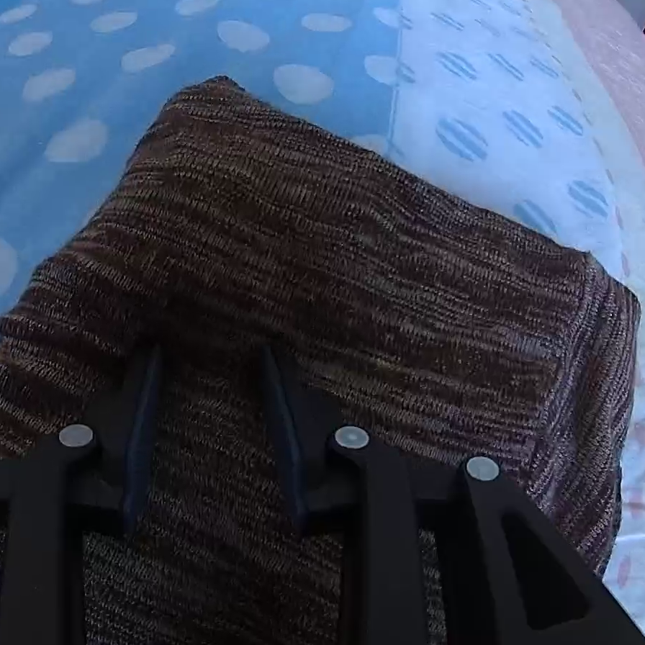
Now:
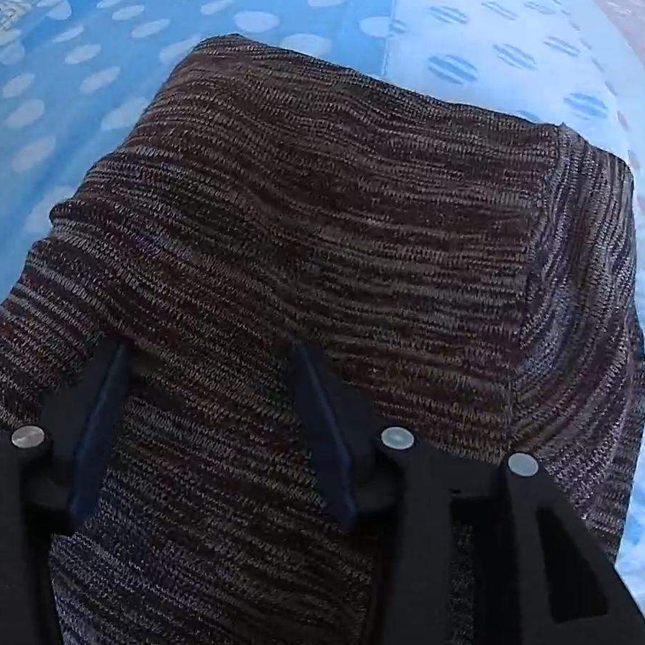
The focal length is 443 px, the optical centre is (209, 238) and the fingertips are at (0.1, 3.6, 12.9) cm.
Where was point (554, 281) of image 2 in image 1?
[557, 436]
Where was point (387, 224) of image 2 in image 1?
[398, 365]
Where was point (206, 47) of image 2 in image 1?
[192, 99]
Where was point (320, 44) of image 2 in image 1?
[320, 83]
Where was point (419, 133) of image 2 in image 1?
[445, 248]
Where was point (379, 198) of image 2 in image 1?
[394, 335]
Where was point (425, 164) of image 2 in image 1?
[449, 292]
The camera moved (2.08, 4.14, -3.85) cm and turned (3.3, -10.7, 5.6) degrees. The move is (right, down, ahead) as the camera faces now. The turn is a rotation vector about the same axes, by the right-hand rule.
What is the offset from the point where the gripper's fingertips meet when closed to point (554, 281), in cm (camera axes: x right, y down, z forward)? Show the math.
In image 1: (557, 436)
Lens distortion: too large to triangulate
Depth by eye ≈ 10.7 cm
Right of the camera ≈ 10.8 cm
Down from the camera ≈ 1.4 cm
From the fingertips = (right, down, depth) − fingertips = (10.8, 1.4, 10.7) − (0.1, 3.6, 12.9) = (10.7, -2.2, -2.2) cm
Between the fingers? no
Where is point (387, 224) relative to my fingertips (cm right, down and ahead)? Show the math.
In image 1: (398, 365)
Lens distortion: too large to triangulate
Depth by eye ≈ 12.9 cm
Right of the camera ≈ 5.5 cm
Down from the camera ≈ -0.4 cm
From the fingertips = (right, down, depth) − fingertips = (5.5, -0.4, 12.9) − (0.1, 3.6, 12.9) = (5.4, -4.0, 0.0) cm
Between the fingers? no
